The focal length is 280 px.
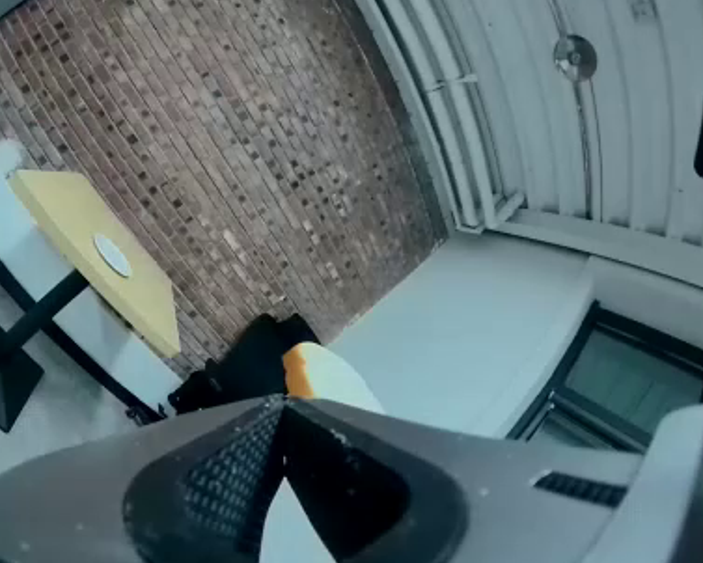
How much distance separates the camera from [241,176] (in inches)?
52.36

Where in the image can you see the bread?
(321,375)

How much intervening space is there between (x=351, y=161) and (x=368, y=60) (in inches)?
27.94

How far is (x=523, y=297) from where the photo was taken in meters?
1.81

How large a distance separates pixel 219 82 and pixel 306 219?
0.90 meters

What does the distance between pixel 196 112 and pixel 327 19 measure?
103.2 cm

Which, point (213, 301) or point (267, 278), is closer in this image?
point (213, 301)

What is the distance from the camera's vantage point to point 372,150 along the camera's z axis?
1.76m

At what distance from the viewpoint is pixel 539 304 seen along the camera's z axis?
1.74 meters

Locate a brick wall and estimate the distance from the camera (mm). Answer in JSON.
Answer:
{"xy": [230, 96], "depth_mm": 1165}

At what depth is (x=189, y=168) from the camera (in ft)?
3.82

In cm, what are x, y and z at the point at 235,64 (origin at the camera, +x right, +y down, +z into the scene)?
(-54.9, -113.3, 112.4)

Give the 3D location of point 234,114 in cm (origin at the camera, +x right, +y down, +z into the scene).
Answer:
(-57.3, -86.4, 120.6)

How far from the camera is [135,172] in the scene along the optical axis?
1.02 m

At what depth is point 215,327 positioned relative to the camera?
150.0cm

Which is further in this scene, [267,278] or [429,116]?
[429,116]

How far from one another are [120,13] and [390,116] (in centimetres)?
173.0

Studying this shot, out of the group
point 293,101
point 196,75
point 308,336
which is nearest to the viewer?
point 196,75

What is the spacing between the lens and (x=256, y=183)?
4.559 ft
